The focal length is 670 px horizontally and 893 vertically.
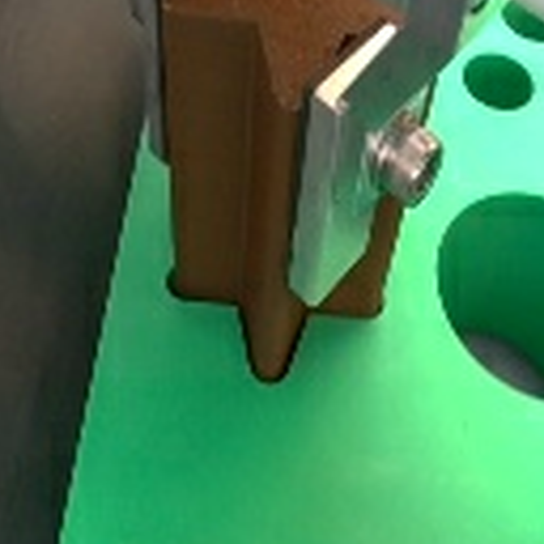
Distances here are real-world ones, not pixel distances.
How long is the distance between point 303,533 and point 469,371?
4.8 cm

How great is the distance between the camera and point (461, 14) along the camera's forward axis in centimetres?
10.3

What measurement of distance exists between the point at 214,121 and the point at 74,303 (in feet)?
0.308

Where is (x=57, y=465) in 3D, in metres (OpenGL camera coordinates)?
(-0.061, -0.041, -0.182)

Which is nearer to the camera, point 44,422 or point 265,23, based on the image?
point 265,23

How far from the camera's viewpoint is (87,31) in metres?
0.248

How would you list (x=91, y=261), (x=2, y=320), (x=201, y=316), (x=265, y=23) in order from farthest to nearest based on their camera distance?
1. (x=91, y=261)
2. (x=2, y=320)
3. (x=201, y=316)
4. (x=265, y=23)

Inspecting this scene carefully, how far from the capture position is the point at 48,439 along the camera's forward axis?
0.597 ft

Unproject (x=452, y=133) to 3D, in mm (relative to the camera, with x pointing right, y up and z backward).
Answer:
(48, 27, -184)

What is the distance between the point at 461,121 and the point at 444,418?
70 millimetres

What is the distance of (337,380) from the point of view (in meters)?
0.147

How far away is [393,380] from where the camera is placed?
5.83 inches

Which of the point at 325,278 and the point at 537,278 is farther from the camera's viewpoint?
the point at 537,278

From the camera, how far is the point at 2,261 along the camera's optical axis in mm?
186

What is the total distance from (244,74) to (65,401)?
0.333ft

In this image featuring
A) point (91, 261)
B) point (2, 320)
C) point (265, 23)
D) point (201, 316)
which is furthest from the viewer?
point (91, 261)

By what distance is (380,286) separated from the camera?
15.0cm

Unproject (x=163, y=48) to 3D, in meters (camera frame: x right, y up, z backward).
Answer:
(-0.021, 0.032, -0.128)

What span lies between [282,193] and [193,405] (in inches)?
1.60

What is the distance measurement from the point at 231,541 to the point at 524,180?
0.345 ft

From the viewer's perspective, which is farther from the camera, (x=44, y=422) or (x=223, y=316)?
(x=44, y=422)

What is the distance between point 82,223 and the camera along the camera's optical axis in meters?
0.218

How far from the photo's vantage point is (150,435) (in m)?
0.136
